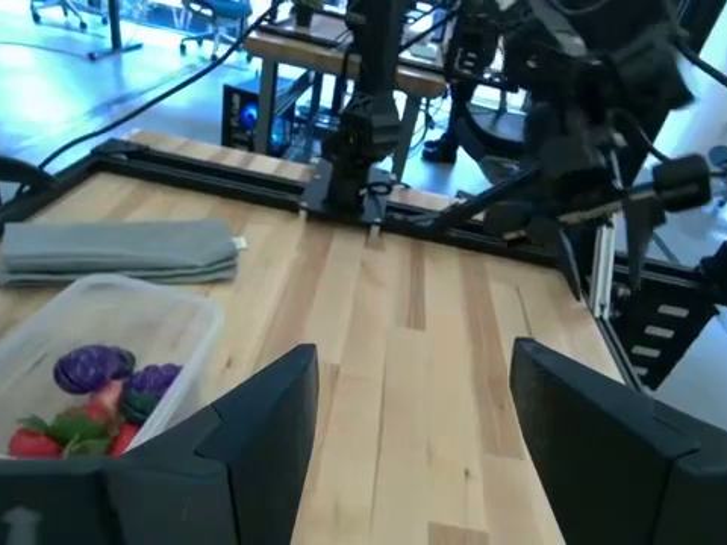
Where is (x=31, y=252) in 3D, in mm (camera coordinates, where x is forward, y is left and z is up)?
(493, 335, 20)

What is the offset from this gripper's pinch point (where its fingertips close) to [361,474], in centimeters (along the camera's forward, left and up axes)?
(27.9, 1.3, -14.1)

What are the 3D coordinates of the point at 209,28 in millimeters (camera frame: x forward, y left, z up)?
(5318, 1664, 2649)

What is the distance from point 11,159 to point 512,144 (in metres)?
2.214

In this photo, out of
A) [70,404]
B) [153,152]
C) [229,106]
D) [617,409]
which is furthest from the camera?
[229,106]

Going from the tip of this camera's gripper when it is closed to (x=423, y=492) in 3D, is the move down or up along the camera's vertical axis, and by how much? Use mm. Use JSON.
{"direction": "down", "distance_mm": 155}

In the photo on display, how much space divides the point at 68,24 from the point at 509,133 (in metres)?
4.771

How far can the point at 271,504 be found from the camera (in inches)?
2.88

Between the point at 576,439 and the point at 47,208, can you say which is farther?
the point at 47,208

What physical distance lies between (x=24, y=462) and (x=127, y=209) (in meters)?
0.687

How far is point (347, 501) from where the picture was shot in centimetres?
36.6

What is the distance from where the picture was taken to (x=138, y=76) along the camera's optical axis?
4020mm

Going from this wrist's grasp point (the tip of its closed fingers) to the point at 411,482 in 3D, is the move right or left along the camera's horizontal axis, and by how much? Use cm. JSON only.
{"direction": "right", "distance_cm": 2.8}

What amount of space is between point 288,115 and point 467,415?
2.774 meters

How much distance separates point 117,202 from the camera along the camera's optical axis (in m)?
0.661

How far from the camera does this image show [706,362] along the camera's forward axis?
2.264 m

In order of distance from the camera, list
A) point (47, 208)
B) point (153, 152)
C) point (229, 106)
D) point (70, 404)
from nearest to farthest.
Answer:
point (70, 404)
point (47, 208)
point (153, 152)
point (229, 106)

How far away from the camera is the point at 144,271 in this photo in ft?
1.760

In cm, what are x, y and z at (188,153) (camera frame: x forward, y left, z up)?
(82.8, 29.4, 20.0)

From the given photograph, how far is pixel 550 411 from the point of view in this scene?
86 mm

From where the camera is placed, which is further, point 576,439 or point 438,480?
point 438,480

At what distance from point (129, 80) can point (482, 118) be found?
114.36 inches

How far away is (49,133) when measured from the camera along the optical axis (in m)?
2.848

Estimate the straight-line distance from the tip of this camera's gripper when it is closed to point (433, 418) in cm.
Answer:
36.6

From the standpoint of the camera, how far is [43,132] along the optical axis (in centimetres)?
285.4

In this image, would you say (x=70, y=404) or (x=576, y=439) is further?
(x=70, y=404)

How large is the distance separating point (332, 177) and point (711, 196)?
18.44 inches
